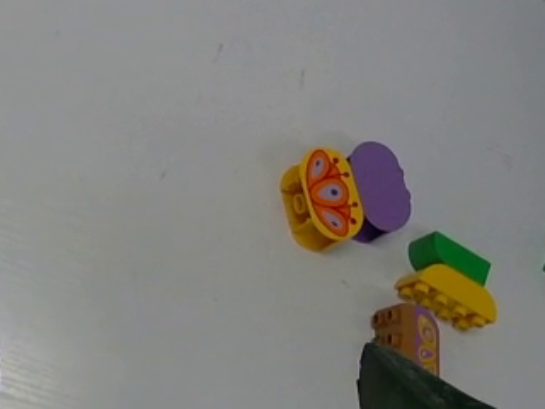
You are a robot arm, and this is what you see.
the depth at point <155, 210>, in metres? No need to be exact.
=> ~0.42 m
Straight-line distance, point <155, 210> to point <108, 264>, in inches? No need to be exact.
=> ~2 in
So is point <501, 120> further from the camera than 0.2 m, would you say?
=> yep
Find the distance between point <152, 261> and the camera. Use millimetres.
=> ~410 mm
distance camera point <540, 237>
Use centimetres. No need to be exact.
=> ~54 cm
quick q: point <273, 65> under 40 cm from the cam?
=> nope
